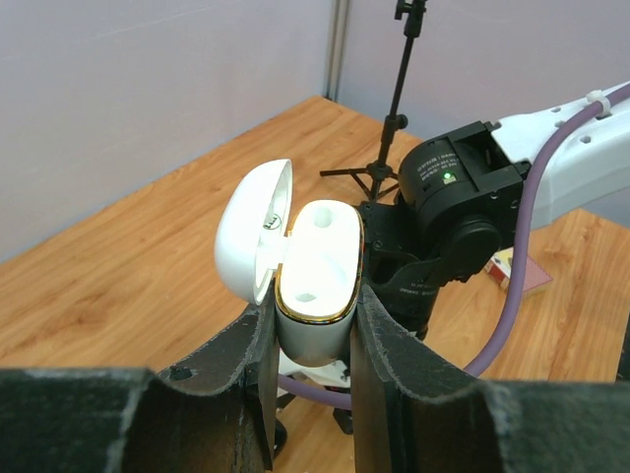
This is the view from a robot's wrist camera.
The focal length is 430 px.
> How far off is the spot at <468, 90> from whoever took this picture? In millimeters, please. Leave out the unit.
821
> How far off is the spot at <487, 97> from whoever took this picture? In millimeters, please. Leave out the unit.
806
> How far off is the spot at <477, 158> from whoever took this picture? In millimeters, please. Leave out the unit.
264
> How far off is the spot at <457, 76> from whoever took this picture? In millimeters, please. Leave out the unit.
819
